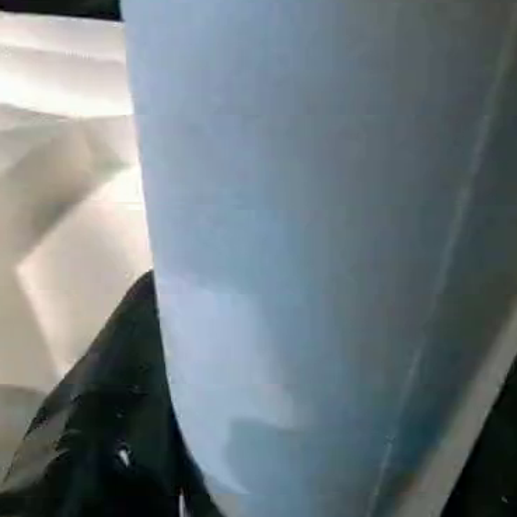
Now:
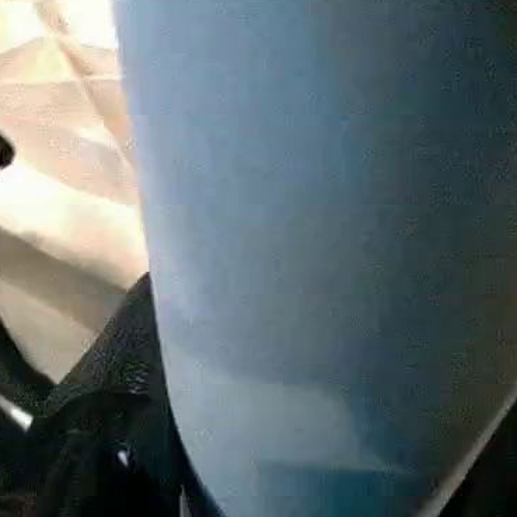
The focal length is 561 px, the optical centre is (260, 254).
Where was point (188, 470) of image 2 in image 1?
on the gripper
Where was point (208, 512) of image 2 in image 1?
on the gripper
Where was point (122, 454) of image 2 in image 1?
on the gripper
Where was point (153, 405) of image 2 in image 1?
on the gripper
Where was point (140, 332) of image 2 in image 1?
on the gripper
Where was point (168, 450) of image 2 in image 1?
on the gripper
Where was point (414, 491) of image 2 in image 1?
on the gripper
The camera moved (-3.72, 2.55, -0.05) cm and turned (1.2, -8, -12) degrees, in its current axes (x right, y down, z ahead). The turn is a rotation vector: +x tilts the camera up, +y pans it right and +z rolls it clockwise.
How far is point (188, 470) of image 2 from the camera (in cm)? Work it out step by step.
Match in image 1: it moves with the camera, so can't triangulate
Depth ≈ 7.7 cm
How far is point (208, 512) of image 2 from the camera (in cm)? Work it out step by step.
Match in image 1: it moves with the camera, so can't triangulate
Depth ≈ 7.9 cm
